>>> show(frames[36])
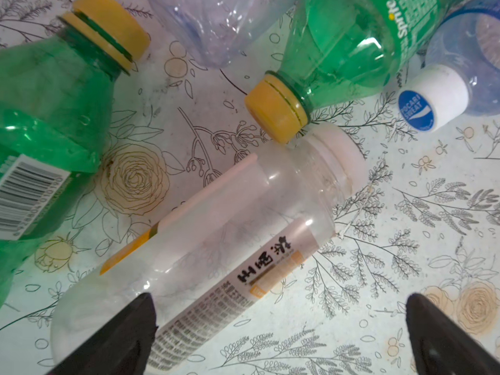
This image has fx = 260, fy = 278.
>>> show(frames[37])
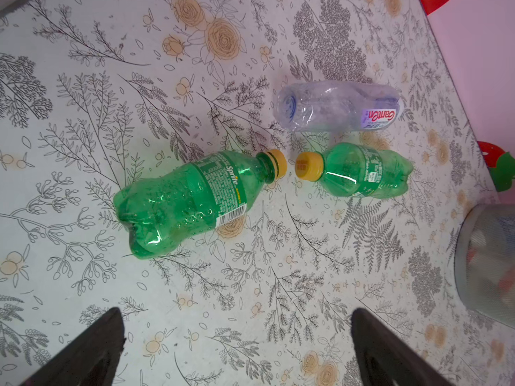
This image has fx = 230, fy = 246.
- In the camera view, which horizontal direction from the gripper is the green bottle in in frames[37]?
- left
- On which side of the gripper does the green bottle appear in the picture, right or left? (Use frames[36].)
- right
